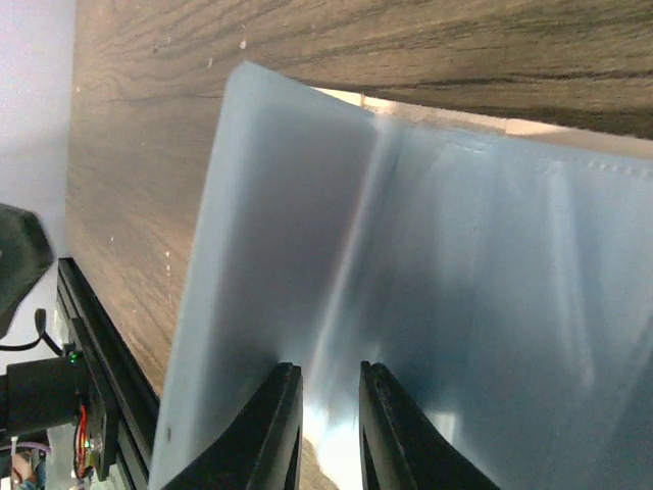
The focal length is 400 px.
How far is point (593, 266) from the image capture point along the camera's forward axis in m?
0.067

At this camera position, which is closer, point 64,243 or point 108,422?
point 108,422

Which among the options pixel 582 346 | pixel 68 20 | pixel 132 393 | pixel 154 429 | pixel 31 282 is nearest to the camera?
pixel 582 346

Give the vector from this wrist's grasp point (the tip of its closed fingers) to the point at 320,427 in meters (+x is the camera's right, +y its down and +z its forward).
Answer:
(-0.003, 0.021, 0.025)

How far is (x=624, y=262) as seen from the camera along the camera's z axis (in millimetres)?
64

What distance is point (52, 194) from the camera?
1.915 ft

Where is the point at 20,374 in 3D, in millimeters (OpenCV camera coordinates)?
(-266, 113, 344)

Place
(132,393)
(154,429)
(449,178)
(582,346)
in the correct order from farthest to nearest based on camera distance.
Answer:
(132,393), (154,429), (449,178), (582,346)

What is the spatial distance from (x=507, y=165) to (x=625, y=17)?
0.029m

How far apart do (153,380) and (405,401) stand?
0.743ft

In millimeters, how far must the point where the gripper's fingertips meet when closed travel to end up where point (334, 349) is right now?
19

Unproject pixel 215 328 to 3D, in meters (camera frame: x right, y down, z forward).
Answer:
(-0.024, 0.018, 0.088)

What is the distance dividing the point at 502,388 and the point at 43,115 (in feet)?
2.229

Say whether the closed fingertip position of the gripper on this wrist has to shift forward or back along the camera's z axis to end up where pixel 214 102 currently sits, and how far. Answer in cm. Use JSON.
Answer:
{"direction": "forward", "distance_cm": 9.4}

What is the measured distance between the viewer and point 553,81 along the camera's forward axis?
75 mm

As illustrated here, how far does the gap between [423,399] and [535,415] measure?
26 mm

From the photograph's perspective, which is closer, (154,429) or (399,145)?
(399,145)

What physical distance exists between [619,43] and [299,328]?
8.8 cm

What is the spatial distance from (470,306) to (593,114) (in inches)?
1.65

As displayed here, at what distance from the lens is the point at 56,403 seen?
35.2 centimetres

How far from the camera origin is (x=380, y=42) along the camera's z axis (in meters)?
0.109

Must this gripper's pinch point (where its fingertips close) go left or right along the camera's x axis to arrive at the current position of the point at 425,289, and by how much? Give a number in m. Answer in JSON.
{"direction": "right", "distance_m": 0.022}

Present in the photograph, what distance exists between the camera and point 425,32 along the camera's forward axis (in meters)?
0.097

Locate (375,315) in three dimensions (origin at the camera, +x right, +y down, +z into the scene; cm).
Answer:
(1.3, 1.8, 10.3)

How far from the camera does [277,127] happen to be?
0.081m

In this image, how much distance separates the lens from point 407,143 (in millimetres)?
97

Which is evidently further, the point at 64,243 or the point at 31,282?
the point at 64,243
